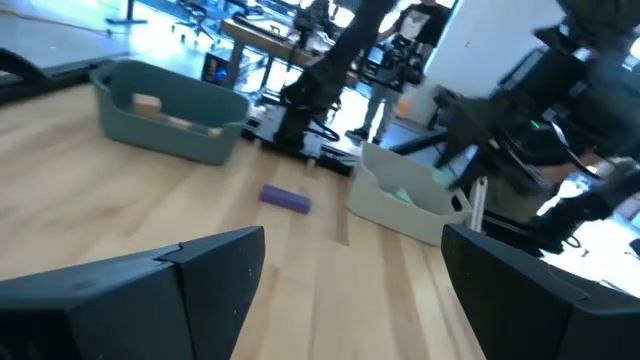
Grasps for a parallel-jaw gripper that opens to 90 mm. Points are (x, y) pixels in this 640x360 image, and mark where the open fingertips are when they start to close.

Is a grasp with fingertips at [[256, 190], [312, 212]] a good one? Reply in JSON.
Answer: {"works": true}

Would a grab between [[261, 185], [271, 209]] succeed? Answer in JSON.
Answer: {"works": true}

